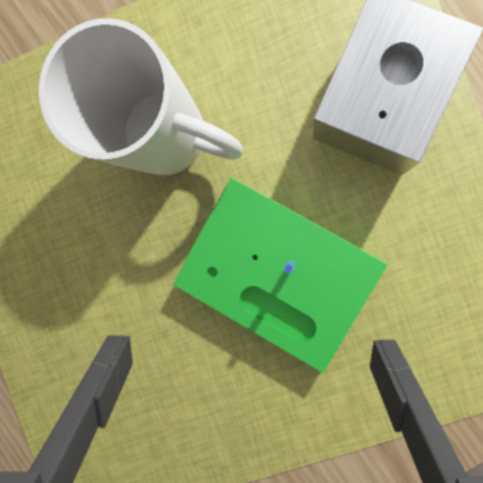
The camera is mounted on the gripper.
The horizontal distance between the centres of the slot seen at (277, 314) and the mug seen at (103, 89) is 164 mm.
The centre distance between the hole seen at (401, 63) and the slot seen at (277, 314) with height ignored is 179 mm.
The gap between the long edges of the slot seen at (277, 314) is 21 mm.
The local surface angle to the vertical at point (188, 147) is 4 degrees.
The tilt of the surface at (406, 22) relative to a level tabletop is 0 degrees.
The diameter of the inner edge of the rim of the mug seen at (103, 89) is 70 mm.
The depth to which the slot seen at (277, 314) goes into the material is 11 mm.
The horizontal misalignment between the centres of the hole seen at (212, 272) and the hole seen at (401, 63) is 182 mm.
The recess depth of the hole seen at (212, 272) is 6 mm.
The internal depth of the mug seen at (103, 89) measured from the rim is 92 mm.
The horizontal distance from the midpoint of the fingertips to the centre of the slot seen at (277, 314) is 13 mm.
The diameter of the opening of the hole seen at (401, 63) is 26 mm.
